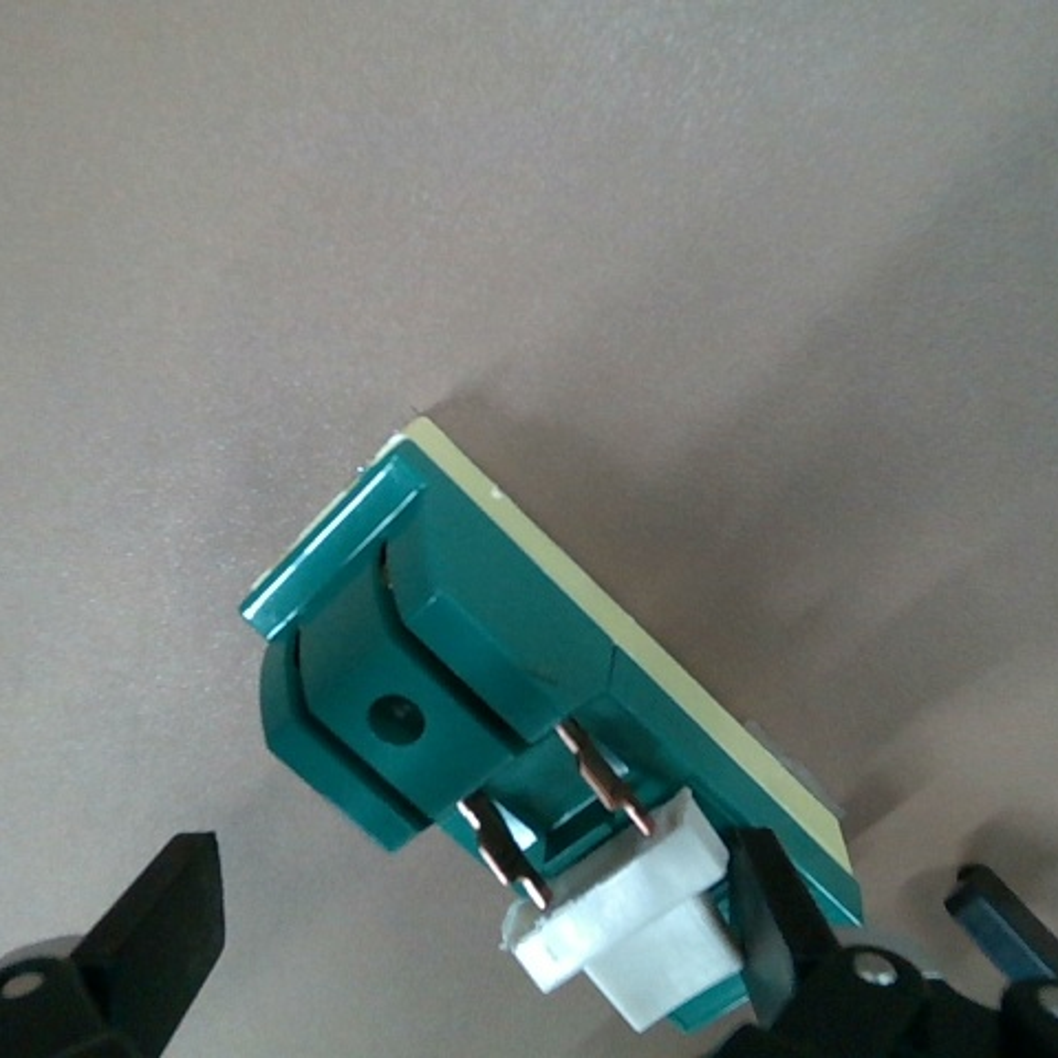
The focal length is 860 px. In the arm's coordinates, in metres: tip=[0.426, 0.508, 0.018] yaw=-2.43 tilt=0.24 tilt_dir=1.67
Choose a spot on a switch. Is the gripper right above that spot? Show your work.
Switch: pixel (483, 640)
Where the gripper would land: (491, 782)
Gap right in the picture ≈ 0.009 m
Gap up in the picture ≈ 0.056 m
Picture right, in the arm's axes = (cos(yaw), sin(yaw)) = (cos(-2.43), sin(-2.43)) = (-0.757, -0.653)
Picture up, in the arm's axes = (-sin(yaw), cos(yaw)) = (0.653, -0.757)
Move = gap right × picture right + gap up × picture up = 0.009 × (-0.757, -0.653) + 0.056 × (0.653, -0.757) = (0.030, -0.048) m
Target = tip + move = (0.426, 0.508) + (0.030, -0.048) = (0.456, 0.460) m
Distance to move = √(0.030² + (-0.048)²) = 0.057 m
Lined up (within 0.02 m)? 0.057 ≥ 0.02, so no
